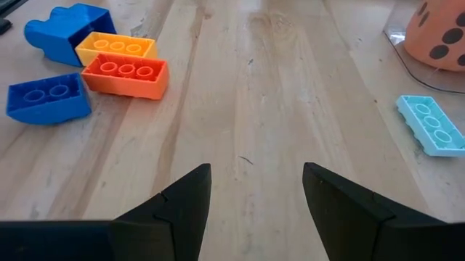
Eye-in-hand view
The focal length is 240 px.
Q1. Would the horizontal pixel coordinate of the centre be larger than that of the light-blue plastic brick at column 438, row 135?
A1. No

Q2. If the gripper's shell got scuffed by the orange dotted die at column 434, row 40, which side, left or right in the camera's view, would the scuff least likely be on?
A2. Left

Q3. To crop the orange dotted die at column 434, row 40 out of the photo while keeping the light-blue plastic brick at column 438, row 135, which edge should you trim from: bottom or top?
A3. Top

